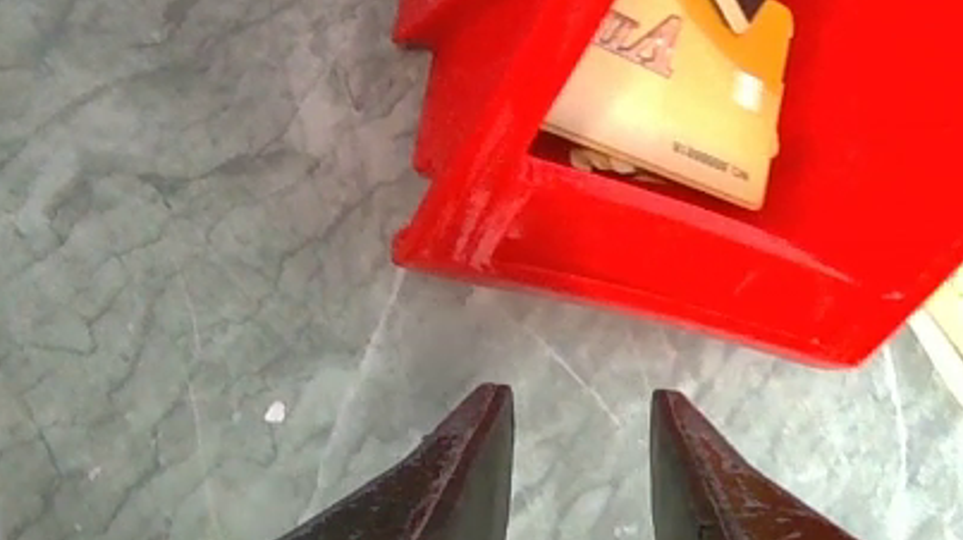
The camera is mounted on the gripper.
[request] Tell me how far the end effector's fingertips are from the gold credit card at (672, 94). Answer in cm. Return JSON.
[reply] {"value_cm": 10.1}
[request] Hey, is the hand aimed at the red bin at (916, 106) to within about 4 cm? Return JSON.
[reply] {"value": false}
